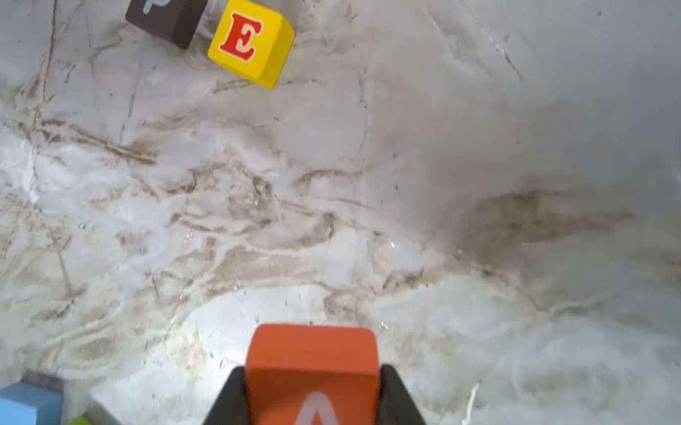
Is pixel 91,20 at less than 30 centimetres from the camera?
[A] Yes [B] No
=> A
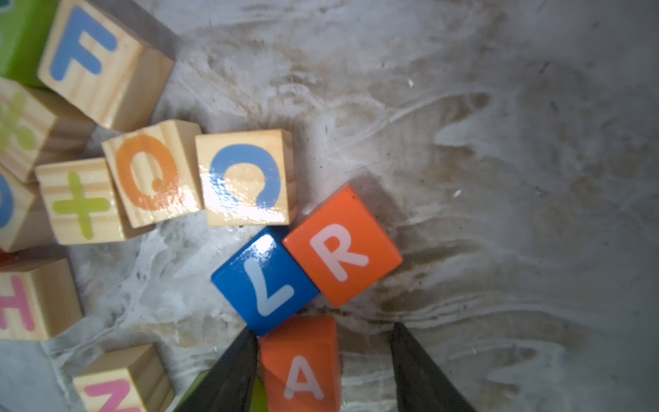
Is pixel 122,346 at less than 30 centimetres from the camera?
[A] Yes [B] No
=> A
